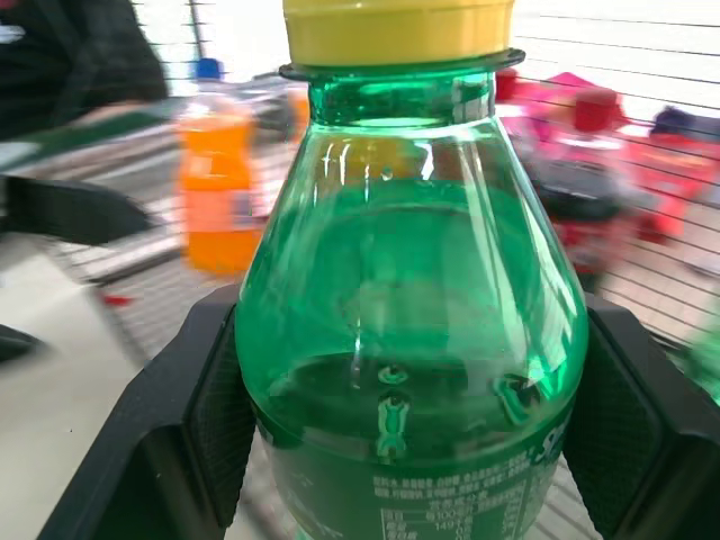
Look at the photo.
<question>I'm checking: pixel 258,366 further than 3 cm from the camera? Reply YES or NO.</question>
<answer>YES.</answer>
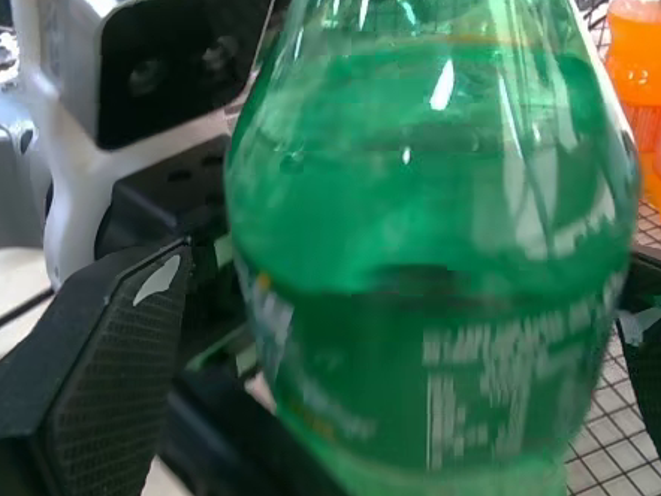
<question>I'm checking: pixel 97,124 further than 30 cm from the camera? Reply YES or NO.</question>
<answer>NO.</answer>
